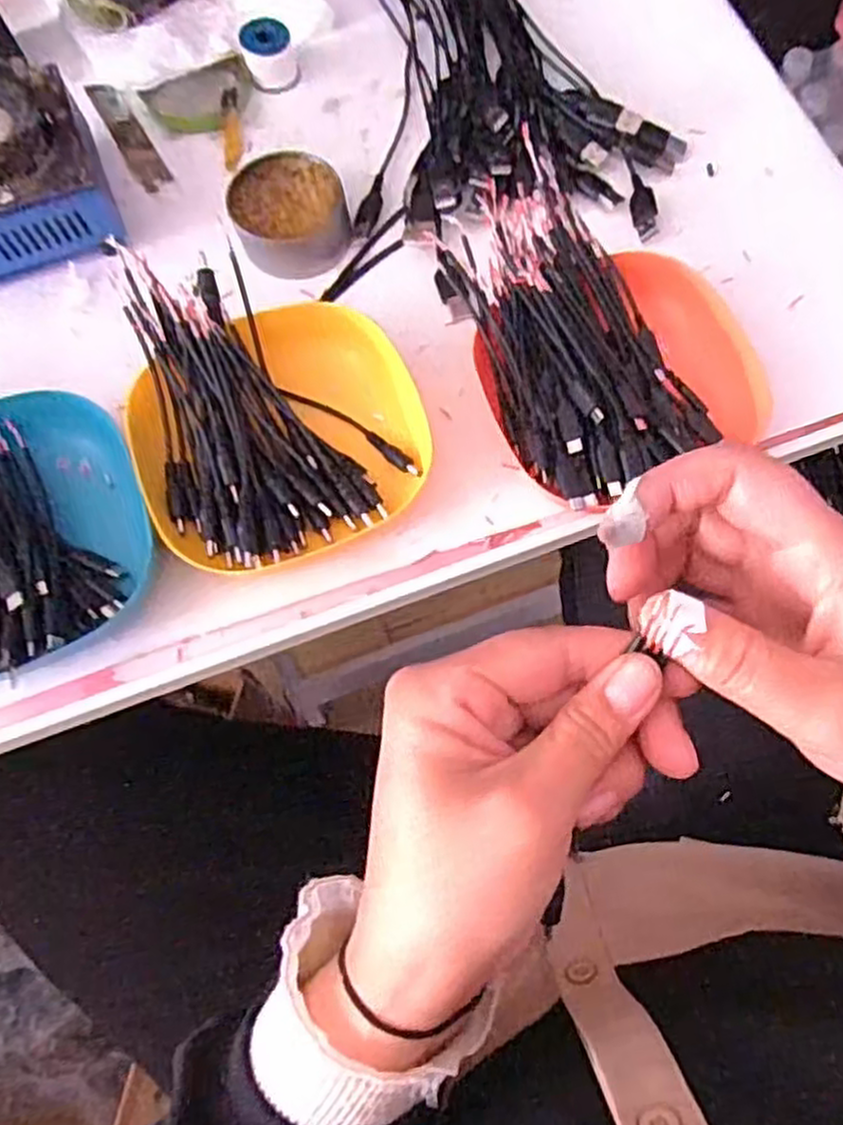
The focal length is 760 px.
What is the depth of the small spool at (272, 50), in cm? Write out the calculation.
Opposite edges: (258, 17), (280, 92)
Real size ≈ 4.8 cm
Apparent size = sqrt((280 - 258)^2 + (92 - 17)^2) = 78 px
Depth = focal length * real size / apparent size = 760 * 4.8 / 78 = 46.8 cm
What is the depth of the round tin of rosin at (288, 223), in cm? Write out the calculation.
Opposite edges: (227, 213), (349, 213)
Real size ≈ 7.0 cm
Apparent size = 349 - 227 = 122 px
Depth = focal length * real size / apparent size = 760 * 7.0 / 122 = 43.6 cm
